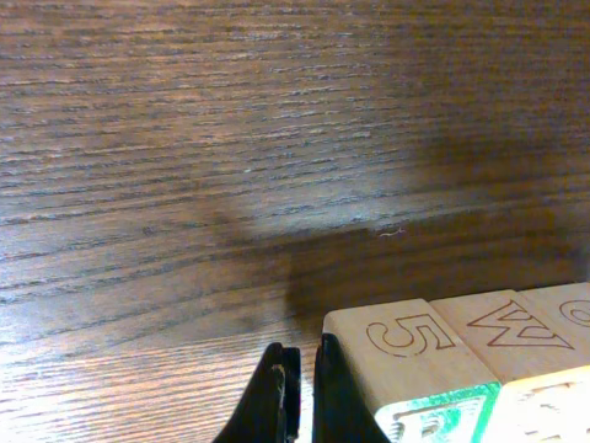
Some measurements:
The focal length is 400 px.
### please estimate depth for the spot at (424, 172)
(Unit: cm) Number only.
9.5

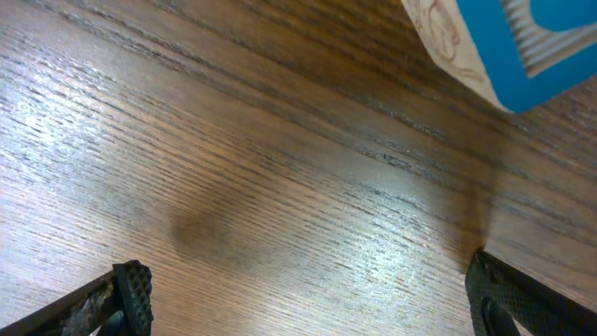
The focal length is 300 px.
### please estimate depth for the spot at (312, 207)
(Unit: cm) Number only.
9.0

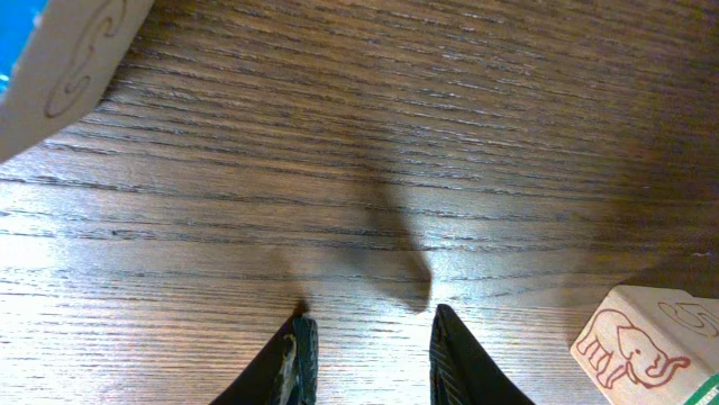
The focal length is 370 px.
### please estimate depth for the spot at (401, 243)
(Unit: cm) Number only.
9.0

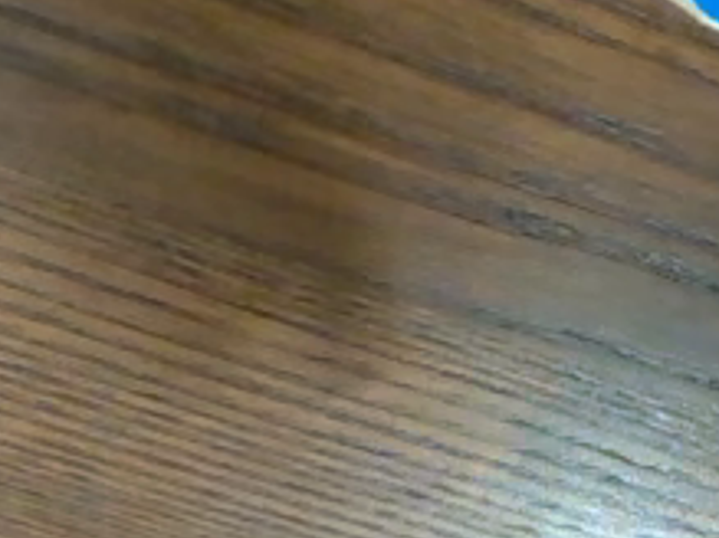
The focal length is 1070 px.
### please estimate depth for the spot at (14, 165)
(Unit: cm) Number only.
9.8

